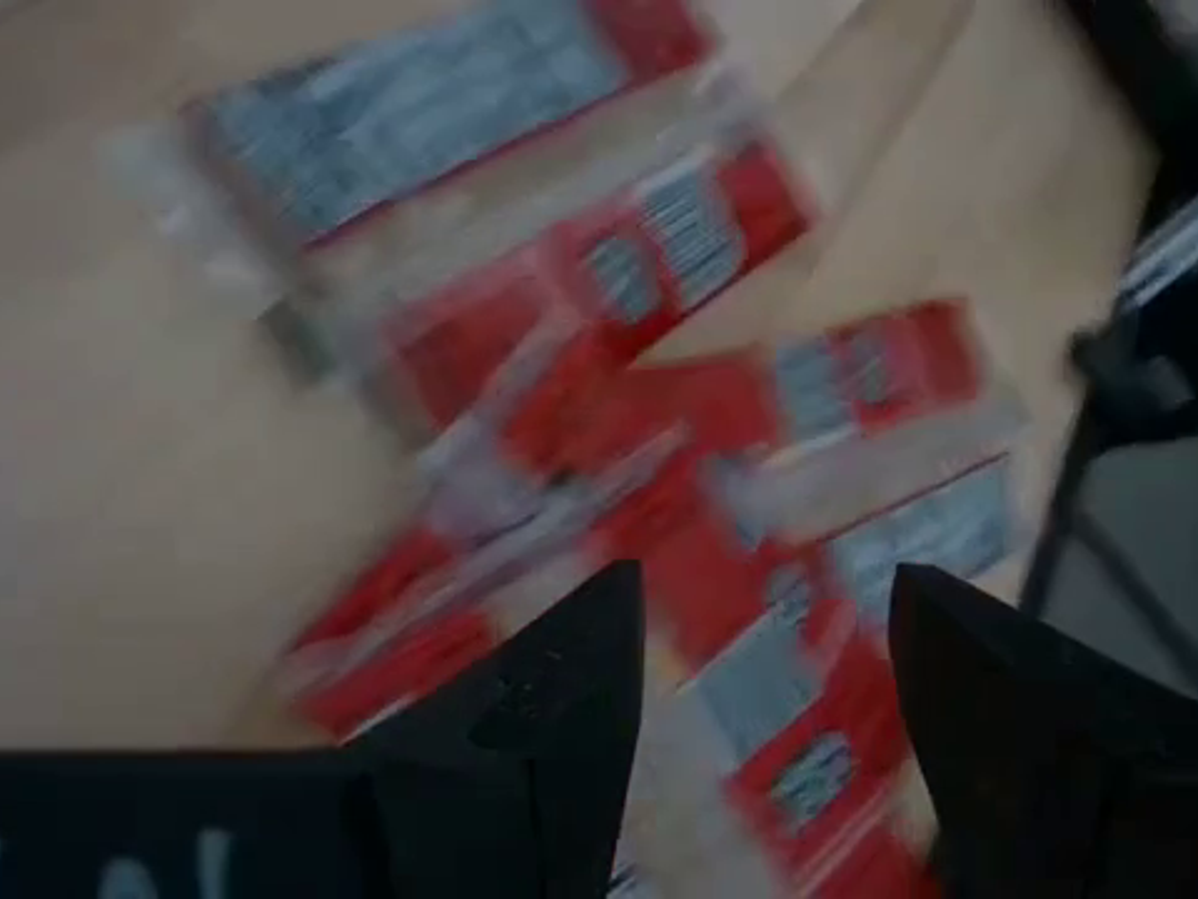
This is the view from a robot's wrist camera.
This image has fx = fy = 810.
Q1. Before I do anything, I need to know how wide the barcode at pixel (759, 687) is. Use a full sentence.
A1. Side to side, the width of the barcode at pixel (759, 687) is about 29 mm.

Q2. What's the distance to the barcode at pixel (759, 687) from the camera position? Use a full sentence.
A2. The distance between the lens and the barcode at pixel (759, 687) is 204 mm.

